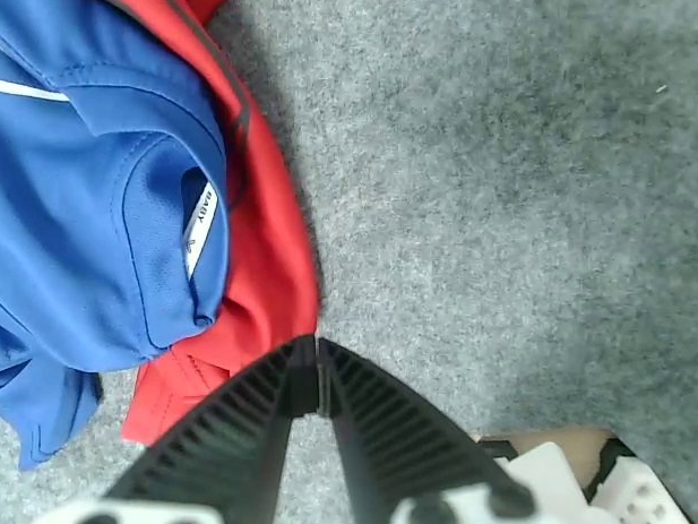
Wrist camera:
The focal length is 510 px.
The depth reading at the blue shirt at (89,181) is 182 mm.
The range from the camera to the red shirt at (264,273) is 206 mm.
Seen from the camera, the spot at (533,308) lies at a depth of 217 mm.
